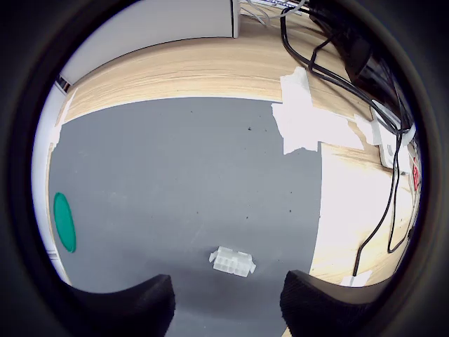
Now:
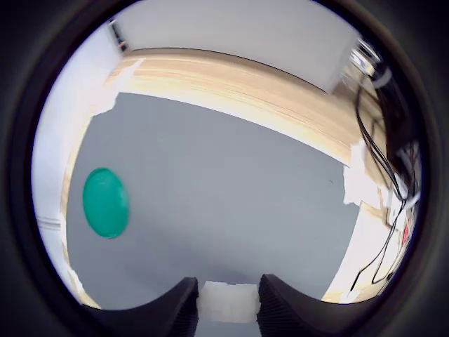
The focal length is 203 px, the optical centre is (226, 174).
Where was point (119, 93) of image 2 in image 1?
[62, 126]
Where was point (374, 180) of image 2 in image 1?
[339, 111]
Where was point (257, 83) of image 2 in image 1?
[149, 63]
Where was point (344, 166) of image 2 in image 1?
[272, 103]
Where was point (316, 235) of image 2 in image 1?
[250, 209]
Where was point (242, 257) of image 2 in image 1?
[159, 251]
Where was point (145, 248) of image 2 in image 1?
[92, 254]
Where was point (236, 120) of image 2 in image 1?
[128, 106]
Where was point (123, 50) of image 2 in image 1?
[67, 88]
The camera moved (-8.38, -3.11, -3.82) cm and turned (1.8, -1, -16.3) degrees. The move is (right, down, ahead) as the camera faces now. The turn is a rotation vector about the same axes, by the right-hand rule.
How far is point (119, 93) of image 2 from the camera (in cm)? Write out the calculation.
In image 1: (62, 126)
Lens distortion: too large to triangulate
Estimated depth ≈ 22.0 cm
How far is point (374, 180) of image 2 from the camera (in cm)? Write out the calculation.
In image 1: (339, 111)
Lens distortion: too large to triangulate
Estimated depth ≈ 19.0 cm
